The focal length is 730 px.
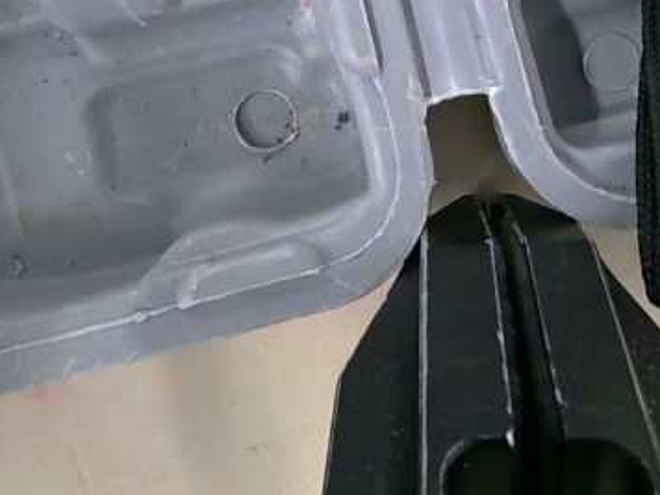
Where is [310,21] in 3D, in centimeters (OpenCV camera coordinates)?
(-0.3, -3.2, 10.1)

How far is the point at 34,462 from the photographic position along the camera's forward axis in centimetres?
12.8

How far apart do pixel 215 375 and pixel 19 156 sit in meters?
0.04

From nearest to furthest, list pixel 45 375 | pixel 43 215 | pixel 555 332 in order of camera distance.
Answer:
pixel 555 332 → pixel 45 375 → pixel 43 215

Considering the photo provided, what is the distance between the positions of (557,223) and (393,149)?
0.02 metres

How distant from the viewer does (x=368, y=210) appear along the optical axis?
8.5 centimetres

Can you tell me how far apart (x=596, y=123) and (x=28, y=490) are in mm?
107

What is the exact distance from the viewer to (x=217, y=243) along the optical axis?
3.60 inches

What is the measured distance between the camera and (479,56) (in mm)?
82

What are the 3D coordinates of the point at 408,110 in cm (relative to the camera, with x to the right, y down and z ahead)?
(0.9, -1.6, 8.3)

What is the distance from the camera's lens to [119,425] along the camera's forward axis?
12.6cm

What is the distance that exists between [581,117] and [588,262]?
3.3cm

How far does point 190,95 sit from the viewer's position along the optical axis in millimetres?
107

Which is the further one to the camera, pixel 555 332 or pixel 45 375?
pixel 45 375

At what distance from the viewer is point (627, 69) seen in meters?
0.10

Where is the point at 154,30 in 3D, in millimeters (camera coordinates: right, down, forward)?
(-24, -30, 100)

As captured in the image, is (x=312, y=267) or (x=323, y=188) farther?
(x=323, y=188)

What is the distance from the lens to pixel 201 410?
0.410ft

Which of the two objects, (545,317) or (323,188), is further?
(323,188)

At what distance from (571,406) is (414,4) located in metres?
0.05

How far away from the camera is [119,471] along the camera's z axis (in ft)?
0.41

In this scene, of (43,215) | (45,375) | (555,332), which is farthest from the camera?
(43,215)
